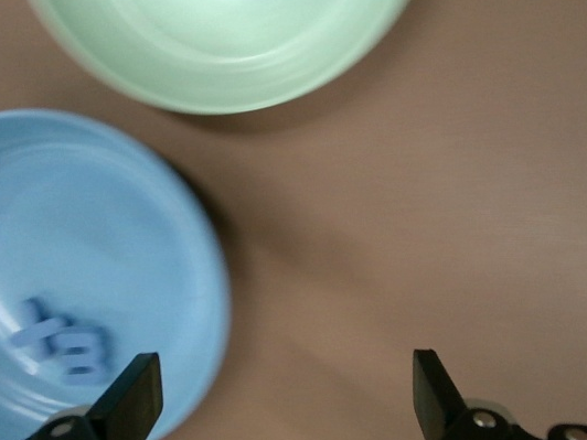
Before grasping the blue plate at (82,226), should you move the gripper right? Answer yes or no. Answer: No.
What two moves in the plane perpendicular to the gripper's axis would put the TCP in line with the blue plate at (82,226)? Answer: Left by 12 cm; up by 4 cm.
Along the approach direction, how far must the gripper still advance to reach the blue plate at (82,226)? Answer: 8 cm.
